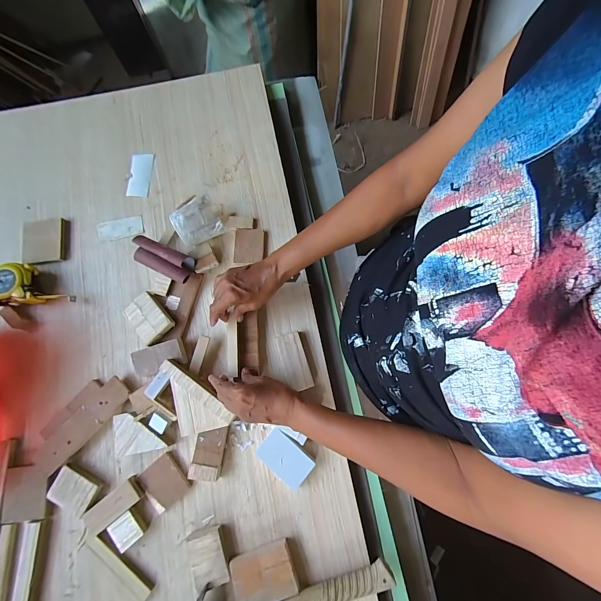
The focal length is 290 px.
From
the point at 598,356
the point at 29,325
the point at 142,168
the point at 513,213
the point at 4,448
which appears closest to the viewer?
the point at 598,356

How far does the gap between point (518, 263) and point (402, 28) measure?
1599 millimetres

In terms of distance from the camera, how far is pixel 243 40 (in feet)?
3.586

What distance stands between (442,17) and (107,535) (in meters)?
1.832

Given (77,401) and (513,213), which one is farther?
(77,401)

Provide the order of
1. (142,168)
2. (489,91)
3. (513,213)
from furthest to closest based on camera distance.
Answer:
(142,168) > (489,91) > (513,213)

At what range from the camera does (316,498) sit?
0.437 metres

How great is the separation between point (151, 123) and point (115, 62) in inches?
53.66

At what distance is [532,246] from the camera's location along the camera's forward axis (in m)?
0.168

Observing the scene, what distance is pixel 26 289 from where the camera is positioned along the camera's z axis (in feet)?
1.557

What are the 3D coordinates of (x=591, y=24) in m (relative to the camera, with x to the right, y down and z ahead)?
(0.149, -0.142, 0.151)

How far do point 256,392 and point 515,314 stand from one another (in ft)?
1.000

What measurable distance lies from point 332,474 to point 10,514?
47.2cm

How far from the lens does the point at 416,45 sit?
1.285 m

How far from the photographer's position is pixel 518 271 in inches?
6.80

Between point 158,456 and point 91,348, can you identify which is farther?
point 91,348

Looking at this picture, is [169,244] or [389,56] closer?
[169,244]

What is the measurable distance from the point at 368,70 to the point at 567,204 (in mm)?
1538

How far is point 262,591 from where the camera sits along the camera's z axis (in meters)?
0.394

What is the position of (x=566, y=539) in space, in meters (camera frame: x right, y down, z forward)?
(0.163, 0.147, 0.181)

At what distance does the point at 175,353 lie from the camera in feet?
1.523

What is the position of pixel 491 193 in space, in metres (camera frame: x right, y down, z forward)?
(0.117, -0.065, 0.180)

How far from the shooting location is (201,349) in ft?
1.535
